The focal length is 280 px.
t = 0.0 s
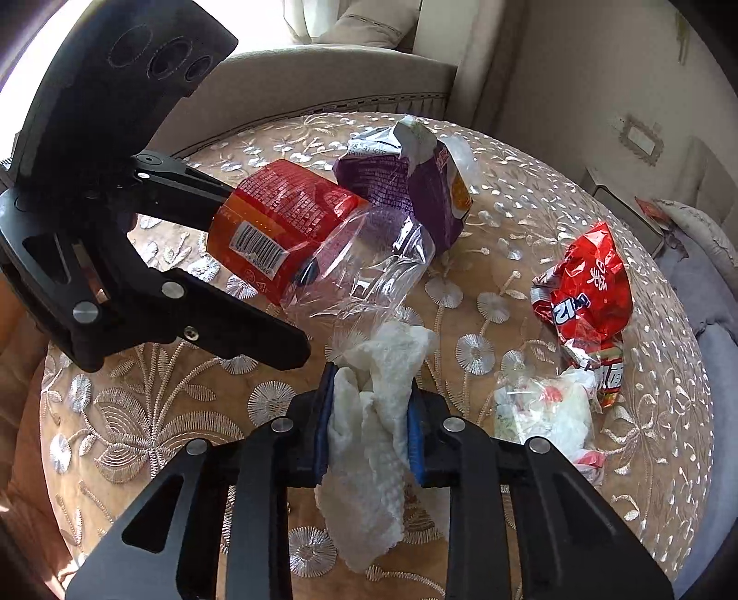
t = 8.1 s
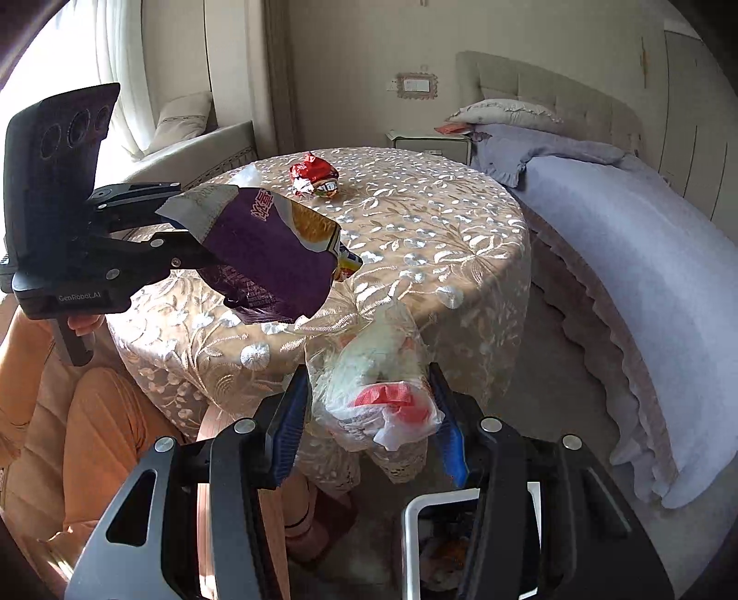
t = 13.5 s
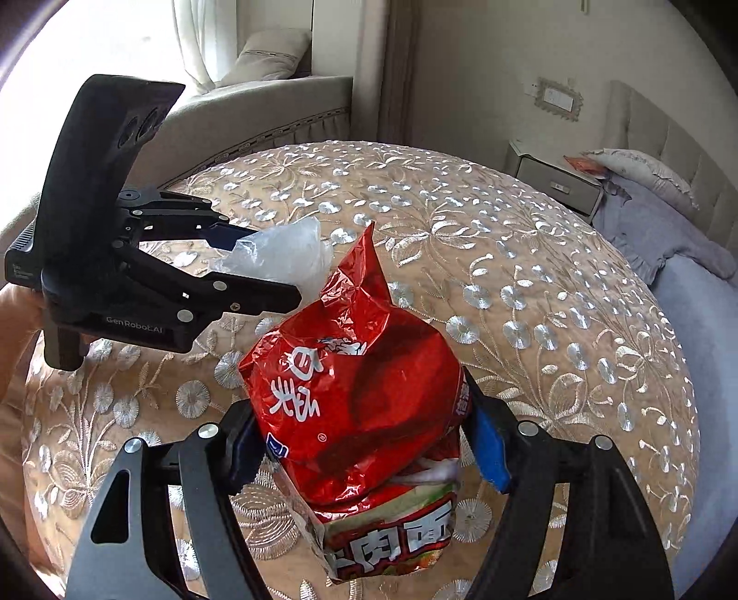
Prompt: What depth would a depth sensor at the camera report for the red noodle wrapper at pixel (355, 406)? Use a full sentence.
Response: From the viewpoint of this photo, the red noodle wrapper at pixel (355, 406) is 7.0 cm away.

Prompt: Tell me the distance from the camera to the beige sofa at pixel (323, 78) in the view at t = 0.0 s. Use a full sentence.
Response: The estimated depth of the beige sofa at pixel (323, 78) in the view at t = 0.0 s from the camera is 40.8 cm.

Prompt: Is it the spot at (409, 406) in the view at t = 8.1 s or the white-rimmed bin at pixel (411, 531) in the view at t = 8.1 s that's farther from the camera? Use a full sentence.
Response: As for the spot at (409, 406) in the view at t = 8.1 s and the white-rimmed bin at pixel (411, 531) in the view at t = 8.1 s, the farther away is the white-rimmed bin at pixel (411, 531) in the view at t = 8.1 s.

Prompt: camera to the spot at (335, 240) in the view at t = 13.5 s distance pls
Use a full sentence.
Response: The spot at (335, 240) in the view at t = 13.5 s lies at roughly 24.9 cm from the camera.

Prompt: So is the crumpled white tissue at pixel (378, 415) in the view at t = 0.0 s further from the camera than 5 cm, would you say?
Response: yep

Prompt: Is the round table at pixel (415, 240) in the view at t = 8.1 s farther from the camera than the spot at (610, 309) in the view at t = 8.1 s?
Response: nope

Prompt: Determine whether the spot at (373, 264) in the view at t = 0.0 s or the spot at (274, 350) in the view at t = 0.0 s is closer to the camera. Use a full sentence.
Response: Of the spot at (373, 264) in the view at t = 0.0 s and the spot at (274, 350) in the view at t = 0.0 s, the one in front from the camera's view is the spot at (274, 350) in the view at t = 0.0 s.

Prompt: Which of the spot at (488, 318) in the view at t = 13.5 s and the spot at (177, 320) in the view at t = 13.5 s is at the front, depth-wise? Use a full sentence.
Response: For the spot at (488, 318) in the view at t = 13.5 s versus the spot at (177, 320) in the view at t = 13.5 s, closer to the camera is the spot at (177, 320) in the view at t = 13.5 s.

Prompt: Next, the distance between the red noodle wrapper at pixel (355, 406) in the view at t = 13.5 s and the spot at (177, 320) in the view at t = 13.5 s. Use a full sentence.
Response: Between the red noodle wrapper at pixel (355, 406) in the view at t = 13.5 s and the spot at (177, 320) in the view at t = 13.5 s, the distance is 7.9 cm.

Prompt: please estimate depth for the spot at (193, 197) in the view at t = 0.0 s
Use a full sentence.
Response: The camera is separated from the spot at (193, 197) in the view at t = 0.0 s by 11.1 cm.

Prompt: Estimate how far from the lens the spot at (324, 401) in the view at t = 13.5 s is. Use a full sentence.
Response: The image puts the spot at (324, 401) in the view at t = 13.5 s at a depth of 6.9 cm.

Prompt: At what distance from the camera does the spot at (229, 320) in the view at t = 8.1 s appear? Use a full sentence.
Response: Relative to the camera, the spot at (229, 320) in the view at t = 8.1 s sits at a depth of 23.0 cm.

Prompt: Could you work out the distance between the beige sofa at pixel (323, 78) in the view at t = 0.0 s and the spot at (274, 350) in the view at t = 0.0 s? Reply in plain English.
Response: Straight-line distance, the beige sofa at pixel (323, 78) in the view at t = 0.0 s to the spot at (274, 350) in the view at t = 0.0 s: 54.7 cm.

